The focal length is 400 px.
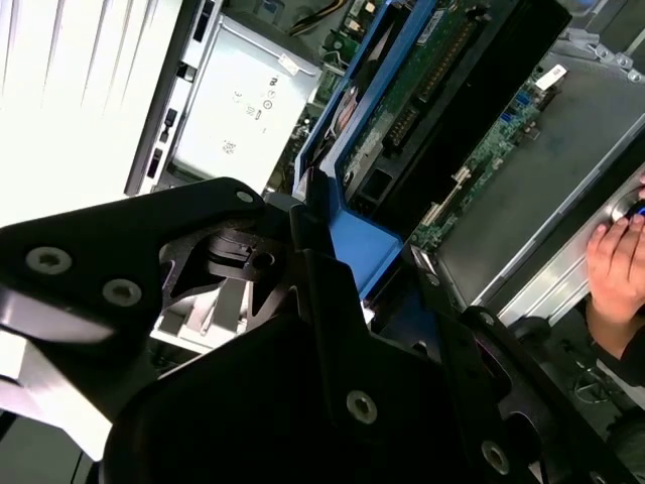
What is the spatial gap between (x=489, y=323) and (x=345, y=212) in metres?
0.06

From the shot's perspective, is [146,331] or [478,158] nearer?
[146,331]

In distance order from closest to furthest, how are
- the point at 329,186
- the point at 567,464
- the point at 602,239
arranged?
the point at 567,464 → the point at 329,186 → the point at 602,239

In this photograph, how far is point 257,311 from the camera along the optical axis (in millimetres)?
108

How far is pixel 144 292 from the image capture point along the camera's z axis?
2.73 inches

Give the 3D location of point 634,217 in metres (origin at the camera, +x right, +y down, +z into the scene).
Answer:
(0.405, -0.030, 0.510)

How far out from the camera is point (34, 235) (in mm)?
68

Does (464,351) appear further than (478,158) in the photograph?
No

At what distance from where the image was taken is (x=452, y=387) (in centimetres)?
8.1

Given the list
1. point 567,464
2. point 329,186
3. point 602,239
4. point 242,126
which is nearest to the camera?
point 567,464

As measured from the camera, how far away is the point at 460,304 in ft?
1.37

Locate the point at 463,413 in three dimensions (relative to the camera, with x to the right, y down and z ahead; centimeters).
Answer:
(2.7, 3.3, 7.6)

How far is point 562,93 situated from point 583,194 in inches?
6.43

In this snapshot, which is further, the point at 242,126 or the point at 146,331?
the point at 242,126

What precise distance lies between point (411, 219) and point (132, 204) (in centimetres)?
8.7

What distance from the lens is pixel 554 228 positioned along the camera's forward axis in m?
0.35

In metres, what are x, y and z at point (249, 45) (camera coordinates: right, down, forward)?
(-0.050, -0.136, 0.278)

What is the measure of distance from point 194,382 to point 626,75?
40.2 cm

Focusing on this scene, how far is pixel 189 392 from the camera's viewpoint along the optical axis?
0.06 m

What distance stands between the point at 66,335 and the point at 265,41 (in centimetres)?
26.4

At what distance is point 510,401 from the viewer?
10.4 cm

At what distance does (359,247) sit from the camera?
13.1 centimetres

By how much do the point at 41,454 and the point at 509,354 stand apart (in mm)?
1597
